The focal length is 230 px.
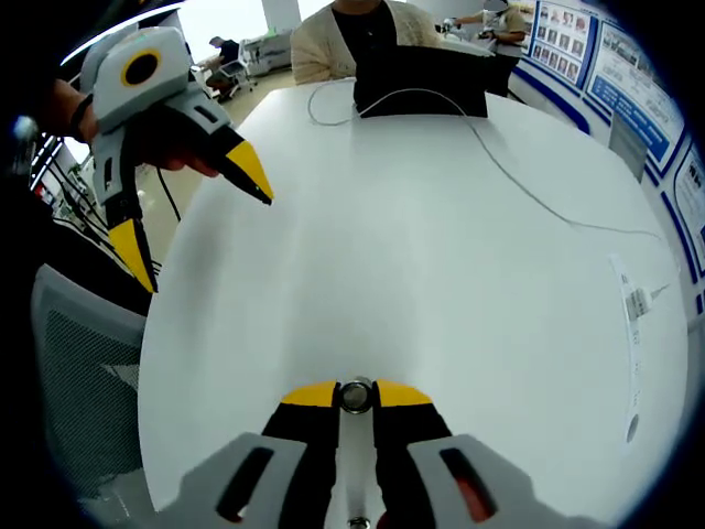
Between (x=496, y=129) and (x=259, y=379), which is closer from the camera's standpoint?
(x=259, y=379)

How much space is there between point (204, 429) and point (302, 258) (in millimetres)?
174

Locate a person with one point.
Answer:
[353, 27]

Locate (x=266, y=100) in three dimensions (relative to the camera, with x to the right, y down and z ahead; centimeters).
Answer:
(-19.7, -37.3, 37.5)

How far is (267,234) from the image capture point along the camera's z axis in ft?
0.670

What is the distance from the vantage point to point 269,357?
0.155m

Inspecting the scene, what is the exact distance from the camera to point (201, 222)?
222 millimetres

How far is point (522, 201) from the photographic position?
205 millimetres

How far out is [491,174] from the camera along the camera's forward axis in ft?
0.736

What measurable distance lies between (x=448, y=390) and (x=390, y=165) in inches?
8.77

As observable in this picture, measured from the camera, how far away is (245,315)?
0.170m

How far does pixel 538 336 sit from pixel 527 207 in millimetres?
144

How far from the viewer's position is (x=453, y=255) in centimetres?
18.2

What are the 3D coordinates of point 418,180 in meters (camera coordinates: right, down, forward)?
(0.064, -0.096, 0.222)

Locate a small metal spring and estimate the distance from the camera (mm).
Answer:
[355,392], 103 mm

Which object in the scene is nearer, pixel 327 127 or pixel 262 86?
pixel 327 127

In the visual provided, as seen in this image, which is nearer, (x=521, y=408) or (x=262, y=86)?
(x=521, y=408)

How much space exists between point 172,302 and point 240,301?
3.54 inches

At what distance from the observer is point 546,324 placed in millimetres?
147
